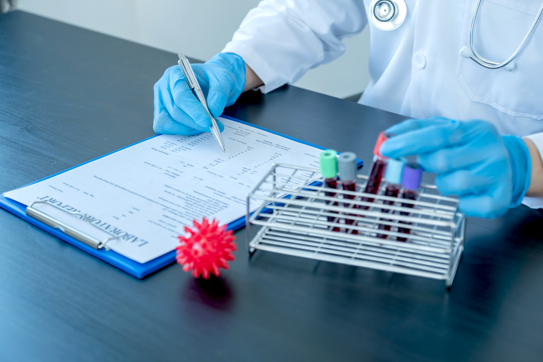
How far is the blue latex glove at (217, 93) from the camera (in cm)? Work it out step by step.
Edge pixels: (153, 87), (243, 87)
Actual size ≈ 10.5 cm
Size in pixels = 243 - 153 = 90 px
Focal length ≈ 930 px
Distance from the camera = focal length × actual size / size in pixels = 930 × 10.5 / 90 = 108.5 cm
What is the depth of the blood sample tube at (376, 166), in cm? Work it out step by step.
Edge pixels: (386, 133), (369, 202)
Actual size ≈ 6.2 cm
Size in pixels = √((386 - 369)² + (202 - 133)²) = 71 px
Distance from the camera = focal length × actual size / size in pixels = 930 × 6.2 / 71 = 81.2 cm
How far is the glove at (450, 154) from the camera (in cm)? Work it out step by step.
Edge pixels: (387, 129), (524, 195)
Actual size ≈ 13.7 cm
Size in pixels = √((524 - 387)² + (195 - 129)²) = 152 px
Distance from the camera = focal length × actual size / size in pixels = 930 × 13.7 / 152 = 83.8 cm
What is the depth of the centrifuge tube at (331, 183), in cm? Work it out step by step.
Edge pixels: (327, 149), (334, 231)
Actual size ≈ 7.3 cm
Size in pixels = √((334 - 327)² + (231 - 149)²) = 82 px
Distance from the camera = focal length × actual size / size in pixels = 930 × 7.3 / 82 = 82.8 cm
